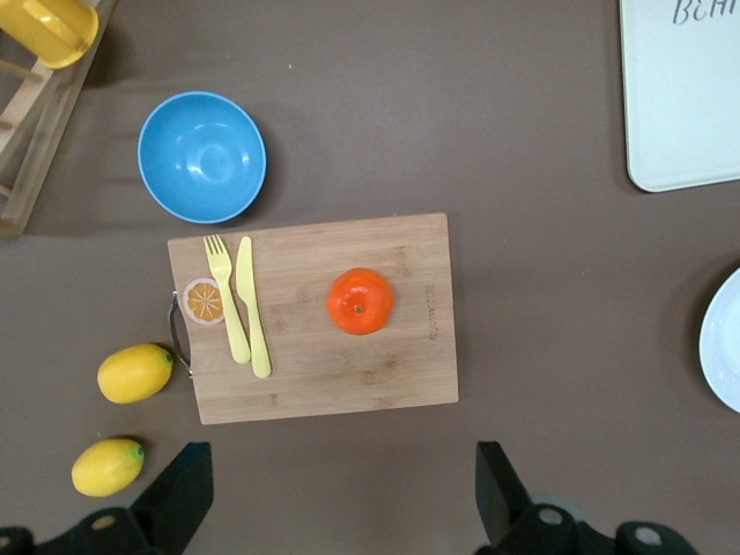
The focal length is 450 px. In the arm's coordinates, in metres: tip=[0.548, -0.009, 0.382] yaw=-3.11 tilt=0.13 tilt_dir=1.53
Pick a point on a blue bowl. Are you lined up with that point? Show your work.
Blue bowl: pixel (201, 147)
Spot straight below the gripper: (367, 267)
Offset right in the picture ≈ -0.187 m
Offset up in the picture ≈ 0.138 m
Picture right, in the arm's axes = (cos(yaw), sin(yaw)) = (cos(-3.11), sin(-3.11)) = (-1.000, -0.032)
Picture up, in the arm's axes = (-sin(yaw), cos(yaw)) = (0.032, -1.000)
Move = offset right × picture right + offset up × picture up = -0.187 × (-1.000, -0.032) + 0.138 × (0.032, -1.000) = (0.191, -0.132) m
Target = tip + move = (0.548, -0.009) + (0.191, -0.132) = (0.739, -0.141) m
Distance to move = √(0.191² + (-0.132)²) = 0.232 m
Lined up (within 0.02 m)? 0.232 ≥ 0.02, so no
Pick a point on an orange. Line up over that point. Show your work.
Orange: pixel (361, 300)
Spot straight below the gripper: (367, 267)
Offset right in the picture ≈ -0.007 m
Offset up in the picture ≈ -0.027 m
Picture right, in the arm's axes = (cos(yaw), sin(yaw)) = (cos(-3.11), sin(-3.11)) = (-1.000, -0.032)
Picture up, in the arm's axes = (-sin(yaw), cos(yaw)) = (0.032, -1.000)
Move = offset right × picture right + offset up × picture up = -0.007 × (-1.000, -0.032) + (-0.027) × (0.032, -1.000) = (0.006, 0.027) m
Target = tip + move = (0.548, -0.009) + (0.006, 0.027) = (0.554, 0.018) m
Distance to move = √(0.006² + 0.027²) = 0.028 m
Lined up before the move (within 0.02 m)? 0.028 ≥ 0.02, so no
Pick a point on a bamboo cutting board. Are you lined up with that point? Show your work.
Bamboo cutting board: pixel (330, 370)
Spot straight below the gripper: (367, 267)
Offset right in the picture ≈ -0.050 m
Offset up in the picture ≈ -0.130 m
Picture right, in the arm's axes = (cos(yaw), sin(yaw)) = (cos(-3.11), sin(-3.11)) = (-1.000, -0.032)
Picture up, in the arm's axes = (-sin(yaw), cos(yaw)) = (0.032, -1.000)
Move = offset right × picture right + offset up × picture up = -0.050 × (-1.000, -0.032) + (-0.130) × (0.032, -1.000) = (0.046, 0.132) m
Target = tip + move = (0.548, -0.009) + (0.046, 0.132) = (0.594, 0.123) m
Distance to move = √(0.046² + 0.132²) = 0.140 m
Lined up (within 0.02 m)? 0.140 ≥ 0.02, so no
